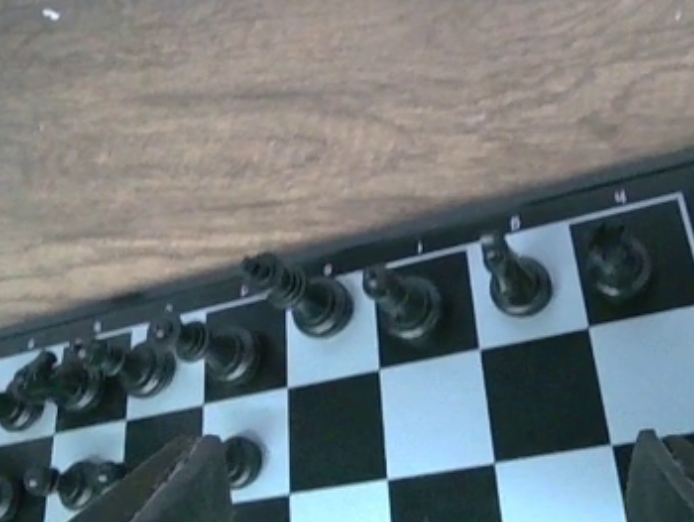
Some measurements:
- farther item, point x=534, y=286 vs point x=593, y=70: point x=593, y=70
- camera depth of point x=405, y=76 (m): 0.289
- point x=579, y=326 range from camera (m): 0.211
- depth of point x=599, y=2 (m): 0.261
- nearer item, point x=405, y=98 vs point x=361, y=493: point x=361, y=493
